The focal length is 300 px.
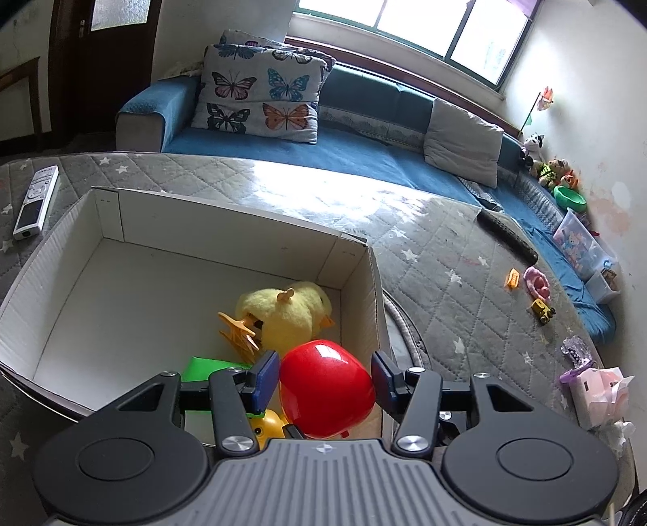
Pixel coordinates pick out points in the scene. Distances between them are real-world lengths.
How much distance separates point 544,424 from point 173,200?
28.6cm

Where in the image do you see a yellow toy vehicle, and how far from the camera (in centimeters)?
(544, 310), 39.8 centimeters

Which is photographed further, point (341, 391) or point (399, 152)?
point (399, 152)

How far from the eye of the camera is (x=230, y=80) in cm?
114.1

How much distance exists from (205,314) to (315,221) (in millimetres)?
200

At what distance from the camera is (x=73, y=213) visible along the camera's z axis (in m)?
0.19

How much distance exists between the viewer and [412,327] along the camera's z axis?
12.55 inches

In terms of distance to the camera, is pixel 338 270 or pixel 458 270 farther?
pixel 458 270

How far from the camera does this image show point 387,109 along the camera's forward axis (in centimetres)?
158.4

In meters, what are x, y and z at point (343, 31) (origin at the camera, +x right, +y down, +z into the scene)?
(0.133, -1.920, 1.680)

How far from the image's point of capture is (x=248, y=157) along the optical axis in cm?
111.1

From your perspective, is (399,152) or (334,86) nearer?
(334,86)

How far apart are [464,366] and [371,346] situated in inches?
6.10

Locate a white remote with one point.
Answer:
[37,202]

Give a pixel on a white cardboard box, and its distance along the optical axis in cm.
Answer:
(121,259), 25.4 cm

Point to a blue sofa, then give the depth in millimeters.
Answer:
[364,154], 1445 millimeters

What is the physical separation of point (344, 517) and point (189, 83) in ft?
5.12

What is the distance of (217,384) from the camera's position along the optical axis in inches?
3.52

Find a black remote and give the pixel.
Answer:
(506,235)

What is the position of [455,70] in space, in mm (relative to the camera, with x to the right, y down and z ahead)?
(1136, -1871, 1959)

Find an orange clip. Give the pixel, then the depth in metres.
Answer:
(513, 279), 0.438 metres

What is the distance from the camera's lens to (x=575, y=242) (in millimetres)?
1399

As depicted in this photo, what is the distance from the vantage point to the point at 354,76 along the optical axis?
142.5 cm
